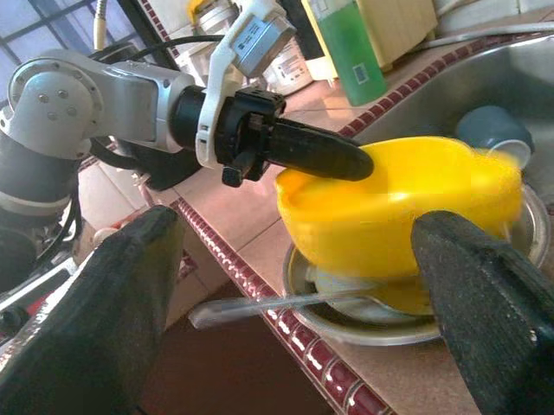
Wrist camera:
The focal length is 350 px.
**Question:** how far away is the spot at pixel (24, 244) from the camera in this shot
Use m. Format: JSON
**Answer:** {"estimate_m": 0.279}

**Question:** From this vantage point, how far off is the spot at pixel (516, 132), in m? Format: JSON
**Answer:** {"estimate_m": 0.446}

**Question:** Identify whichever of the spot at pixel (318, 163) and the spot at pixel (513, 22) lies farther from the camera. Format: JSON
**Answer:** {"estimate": "spot at pixel (513, 22)"}

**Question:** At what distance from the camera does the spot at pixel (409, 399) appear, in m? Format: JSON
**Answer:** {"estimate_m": 0.158}

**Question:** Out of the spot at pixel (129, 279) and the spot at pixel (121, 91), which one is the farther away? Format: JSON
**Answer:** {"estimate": "spot at pixel (121, 91)"}

